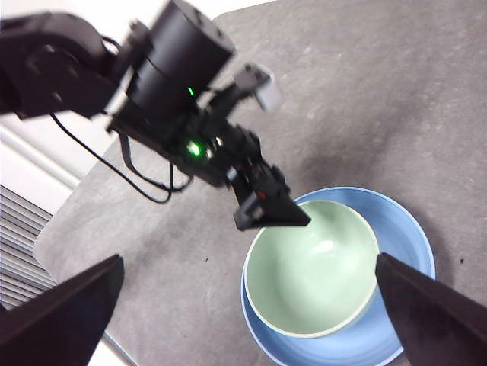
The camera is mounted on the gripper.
To bring the bowl at x=312, y=275 to the plate at x=407, y=244, is the motion to the right or to the left in the image? -> right
Would the fingertips undershoot the level of the bowl at x=312, y=275 were the gripper moved 30 centimeters forward along its axis? Write 1 for yes and 0 for no. -> 0
